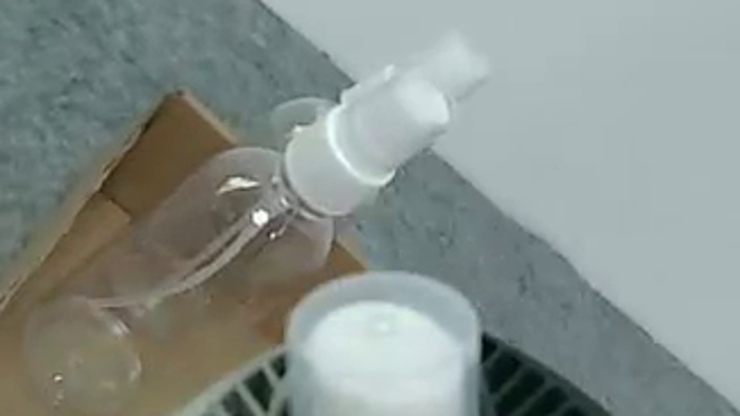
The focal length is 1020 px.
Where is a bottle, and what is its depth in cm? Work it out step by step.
Pixel: (248, 223)
Endpoints: (33, 378), (438, 89)
Span in the image = √((438 − 33)² + (378 − 89)²) = 498 px
Real span ≈ 13.3 cm
Depth = focal length × real span / span in the image = 1020 × 13.3 / 498 = 27.2 cm
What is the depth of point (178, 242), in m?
0.292
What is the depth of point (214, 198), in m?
0.289
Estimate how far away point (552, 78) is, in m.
0.551
